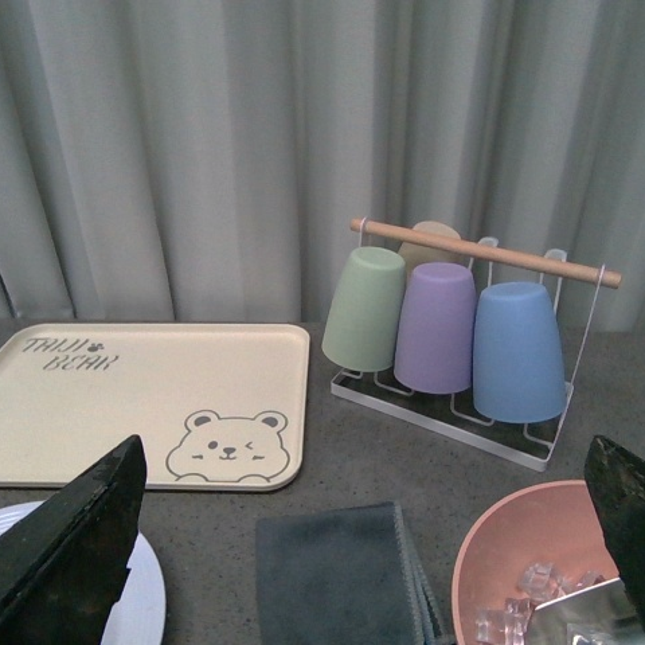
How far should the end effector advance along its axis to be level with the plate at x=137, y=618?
About 130 mm, forward only.
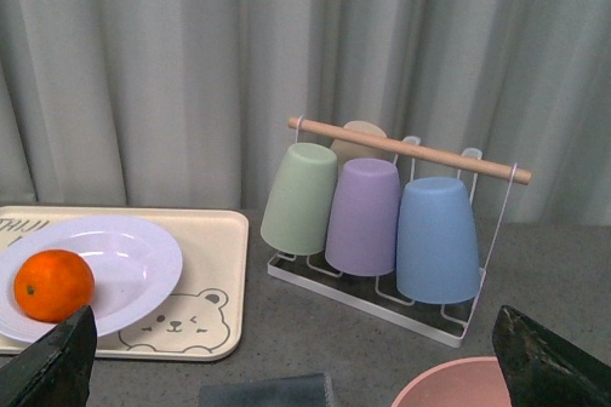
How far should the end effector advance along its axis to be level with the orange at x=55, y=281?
About 298 mm, forward only.
